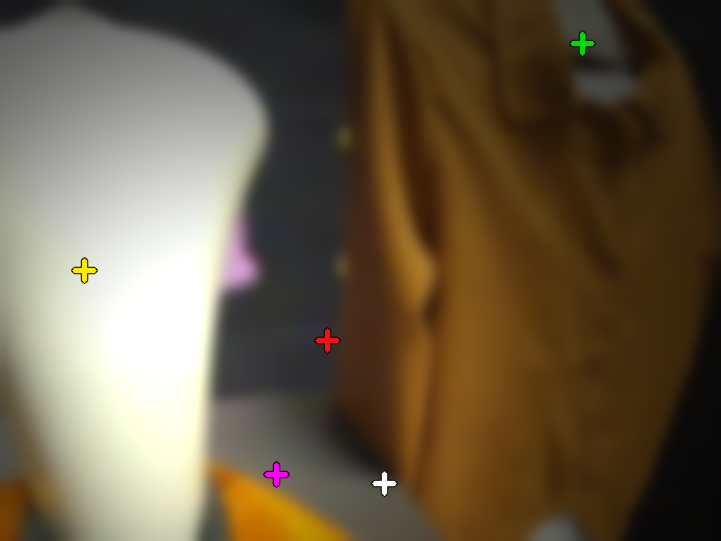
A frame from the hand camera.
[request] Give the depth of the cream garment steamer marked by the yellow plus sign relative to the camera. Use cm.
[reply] 9cm
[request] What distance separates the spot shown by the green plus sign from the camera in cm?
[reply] 43cm
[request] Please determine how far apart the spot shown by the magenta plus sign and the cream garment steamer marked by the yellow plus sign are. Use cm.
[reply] 37cm
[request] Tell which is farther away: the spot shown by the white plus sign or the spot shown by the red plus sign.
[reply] the spot shown by the red plus sign
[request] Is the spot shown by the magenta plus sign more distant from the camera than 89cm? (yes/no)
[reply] no
